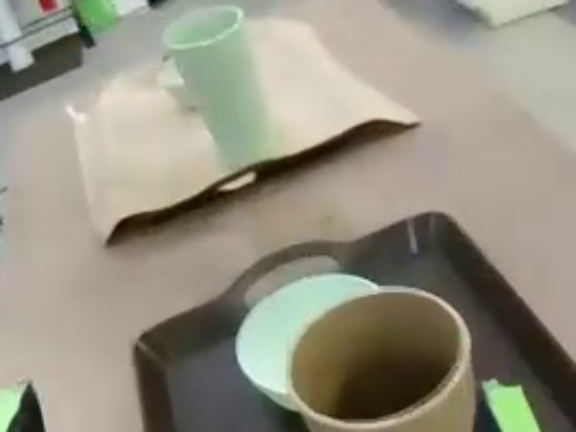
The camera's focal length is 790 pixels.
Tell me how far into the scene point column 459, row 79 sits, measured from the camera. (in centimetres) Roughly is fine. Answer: around 88 centimetres
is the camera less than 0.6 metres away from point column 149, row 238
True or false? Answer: false
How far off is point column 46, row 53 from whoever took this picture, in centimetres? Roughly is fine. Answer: around 423 centimetres
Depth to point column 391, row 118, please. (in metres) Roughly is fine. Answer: around 0.83 metres
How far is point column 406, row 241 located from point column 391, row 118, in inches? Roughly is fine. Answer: around 8 inches
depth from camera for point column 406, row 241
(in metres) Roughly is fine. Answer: around 0.66 metres
